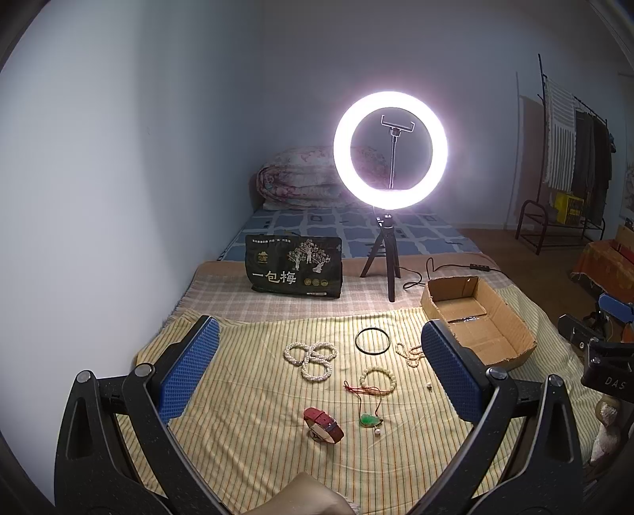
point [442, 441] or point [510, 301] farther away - Point [510, 301].
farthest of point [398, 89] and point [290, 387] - Point [398, 89].
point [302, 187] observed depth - 126.2 centimeters.
